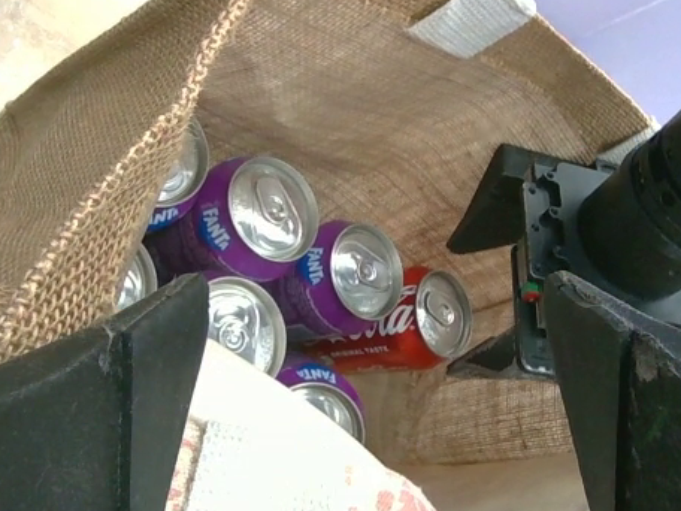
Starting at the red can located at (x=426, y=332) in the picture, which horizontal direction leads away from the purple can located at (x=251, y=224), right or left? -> right
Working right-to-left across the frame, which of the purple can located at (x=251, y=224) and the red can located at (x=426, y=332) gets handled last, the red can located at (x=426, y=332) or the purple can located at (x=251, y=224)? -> the purple can
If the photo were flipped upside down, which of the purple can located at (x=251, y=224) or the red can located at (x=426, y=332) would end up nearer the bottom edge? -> the purple can
